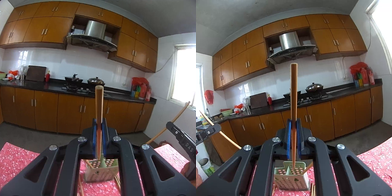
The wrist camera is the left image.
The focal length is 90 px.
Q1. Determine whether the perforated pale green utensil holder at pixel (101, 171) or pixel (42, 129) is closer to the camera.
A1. The perforated pale green utensil holder at pixel (101, 171).

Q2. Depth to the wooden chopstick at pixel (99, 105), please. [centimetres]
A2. Roughly 9.4 centimetres.

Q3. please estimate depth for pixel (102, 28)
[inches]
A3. Roughly 54.2 inches.

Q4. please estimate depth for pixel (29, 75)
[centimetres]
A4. Roughly 143.1 centimetres.

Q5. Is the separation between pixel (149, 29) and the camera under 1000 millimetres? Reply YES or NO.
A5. NO.

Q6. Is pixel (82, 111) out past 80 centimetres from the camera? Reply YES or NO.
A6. YES.

